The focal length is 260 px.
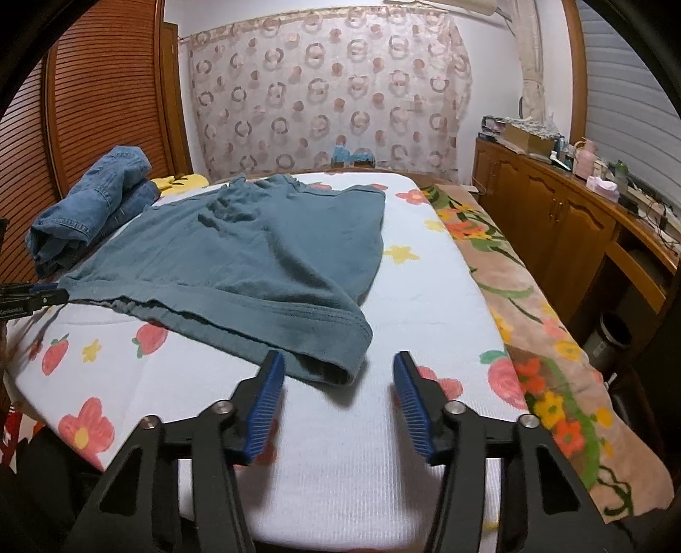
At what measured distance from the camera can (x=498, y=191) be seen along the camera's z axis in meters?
1.460

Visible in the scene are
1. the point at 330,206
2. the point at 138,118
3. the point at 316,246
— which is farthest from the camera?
the point at 138,118

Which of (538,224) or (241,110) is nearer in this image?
(538,224)

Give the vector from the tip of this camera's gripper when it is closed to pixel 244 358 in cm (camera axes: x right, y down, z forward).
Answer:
(-6.2, 0.7, 3.5)

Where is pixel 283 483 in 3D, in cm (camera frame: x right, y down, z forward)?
(-2.7, 9.4, 10.6)

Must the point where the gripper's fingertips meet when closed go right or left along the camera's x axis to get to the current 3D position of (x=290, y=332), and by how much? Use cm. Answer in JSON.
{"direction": "left", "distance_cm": 3.0}

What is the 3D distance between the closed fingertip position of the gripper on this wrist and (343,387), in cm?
2.7

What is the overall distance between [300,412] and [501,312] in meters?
0.477

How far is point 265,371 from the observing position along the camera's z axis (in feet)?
0.359

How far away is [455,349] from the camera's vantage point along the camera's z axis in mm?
164

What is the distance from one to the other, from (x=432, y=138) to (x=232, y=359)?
2061 millimetres

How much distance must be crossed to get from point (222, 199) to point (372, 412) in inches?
12.02

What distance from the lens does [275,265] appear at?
215 millimetres

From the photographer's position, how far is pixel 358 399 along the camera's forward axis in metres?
0.144

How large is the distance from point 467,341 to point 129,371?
9.90 inches

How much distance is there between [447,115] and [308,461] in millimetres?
2141

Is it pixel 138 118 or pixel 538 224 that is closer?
pixel 138 118

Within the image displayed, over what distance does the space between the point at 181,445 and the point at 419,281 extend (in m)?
0.204

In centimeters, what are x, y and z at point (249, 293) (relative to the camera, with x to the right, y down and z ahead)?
(-6.5, 0.1, 19.2)

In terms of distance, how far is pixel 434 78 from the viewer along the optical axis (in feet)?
4.490

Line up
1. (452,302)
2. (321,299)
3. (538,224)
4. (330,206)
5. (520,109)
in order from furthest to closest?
(520,109) > (538,224) > (330,206) > (452,302) > (321,299)

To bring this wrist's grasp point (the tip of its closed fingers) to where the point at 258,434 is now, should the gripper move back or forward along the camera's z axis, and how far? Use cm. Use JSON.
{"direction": "back", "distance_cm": 4.8}

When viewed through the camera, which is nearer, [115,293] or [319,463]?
[319,463]

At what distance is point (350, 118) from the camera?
167.0 cm

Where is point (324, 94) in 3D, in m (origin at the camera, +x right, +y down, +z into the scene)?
(-0.093, -1.434, 1.557)

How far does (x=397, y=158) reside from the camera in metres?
1.809

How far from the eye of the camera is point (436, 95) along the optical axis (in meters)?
1.451
